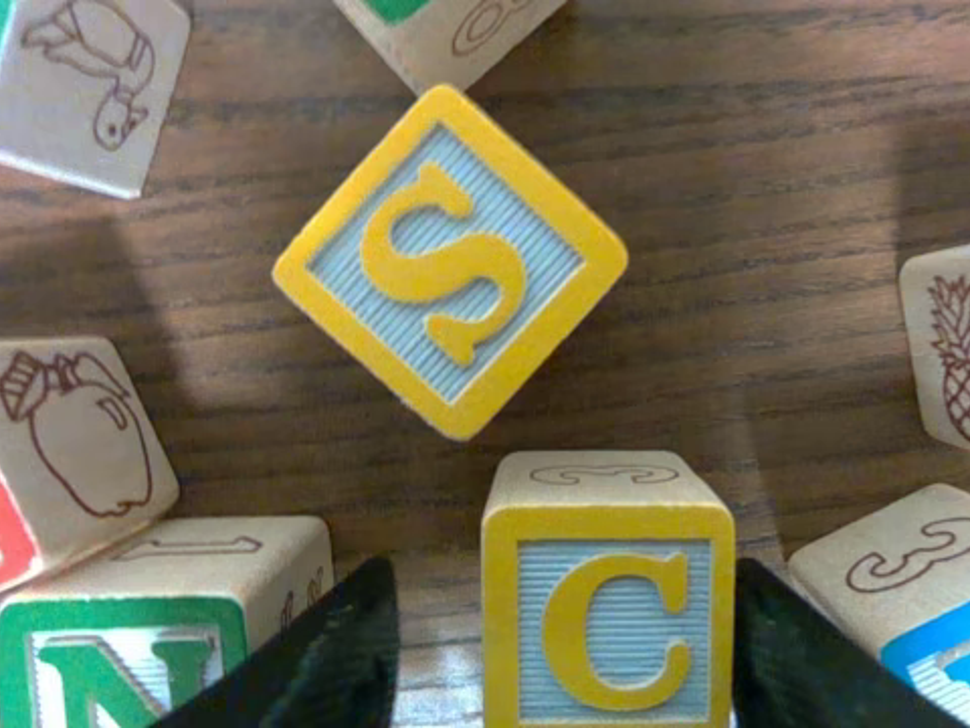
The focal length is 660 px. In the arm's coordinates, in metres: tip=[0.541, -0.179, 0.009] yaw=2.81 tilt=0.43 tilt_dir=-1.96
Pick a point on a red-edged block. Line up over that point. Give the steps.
Red-edged block: pixel (39, 476)
Spot straight below the gripper: (548, 597)
Offset right in the image ≈ -0.062 m
Offset up in the image ≈ 0.019 m
Image right, in the arm's axes = (cos(yaw), sin(yaw)) = (cos(2.81), sin(2.81)) = (-0.946, 0.326)
Image up, in the arm's axes = (-sin(yaw), cos(yaw)) = (-0.326, -0.946)
Move = offset right × image right + offset up × image up = -0.062 × (-0.946, 0.326) + 0.019 × (-0.326, -0.946) = (0.052, -0.038) m
Target = tip + move = (0.541, -0.179) + (0.052, -0.038) = (0.593, -0.217) m
Length of the move = √(0.052² + (-0.038)²) = 0.064 m
Already lined up (within 0.02 m)? 0.064 ≥ 0.02, so no
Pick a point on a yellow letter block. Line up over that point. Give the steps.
Yellow letter block: pixel (605, 522)
Spot straight below the gripper: (548, 597)
Offset right in the image ≈ 0.006 m
Offset up in the image ≈ 0.016 m
Image right, in the arm's axes = (cos(yaw), sin(yaw)) = (cos(2.81), sin(2.81)) = (-0.946, 0.326)
Image up, in the arm's axes = (-sin(yaw), cos(yaw)) = (-0.326, -0.946)
Move = offset right × image right + offset up × image up = 0.006 × (-0.946, 0.326) + 0.016 × (-0.326, -0.946) = (-0.011, -0.013) m
Target = tip + move = (0.541, -0.179) + (-0.011, -0.013) = (0.530, -0.192) m
Length of the move = √((-0.011)² + (-0.013)²) = 0.017 m
Already lined up (within 0.02 m)? 0.017 < 0.02, so yes
